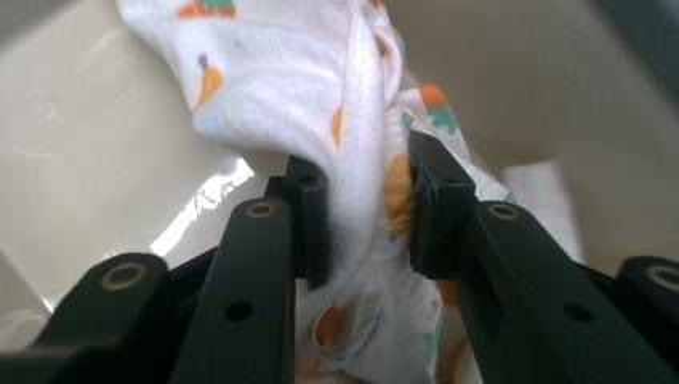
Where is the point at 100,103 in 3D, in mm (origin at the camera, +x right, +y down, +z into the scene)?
(-99, -37, 142)

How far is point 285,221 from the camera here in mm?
77

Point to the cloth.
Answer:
(353,120)

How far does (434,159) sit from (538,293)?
0.150 ft

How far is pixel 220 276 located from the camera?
6.1cm

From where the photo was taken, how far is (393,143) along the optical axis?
10.1 cm

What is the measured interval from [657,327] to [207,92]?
0.126m

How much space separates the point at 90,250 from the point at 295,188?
0.105m

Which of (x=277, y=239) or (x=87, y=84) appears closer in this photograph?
(x=277, y=239)

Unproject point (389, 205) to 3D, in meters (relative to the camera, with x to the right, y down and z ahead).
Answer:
(0.014, 0.004, 0.095)

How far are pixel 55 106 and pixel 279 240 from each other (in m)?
0.132

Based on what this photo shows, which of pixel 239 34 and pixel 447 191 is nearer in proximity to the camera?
pixel 447 191

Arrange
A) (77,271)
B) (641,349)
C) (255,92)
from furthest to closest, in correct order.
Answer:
1. (77,271)
2. (255,92)
3. (641,349)

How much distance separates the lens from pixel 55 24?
0.143 m

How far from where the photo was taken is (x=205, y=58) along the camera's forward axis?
11.6cm

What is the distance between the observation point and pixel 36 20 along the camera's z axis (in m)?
0.142

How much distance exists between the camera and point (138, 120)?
0.470 feet

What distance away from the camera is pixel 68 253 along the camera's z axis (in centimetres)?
13.5
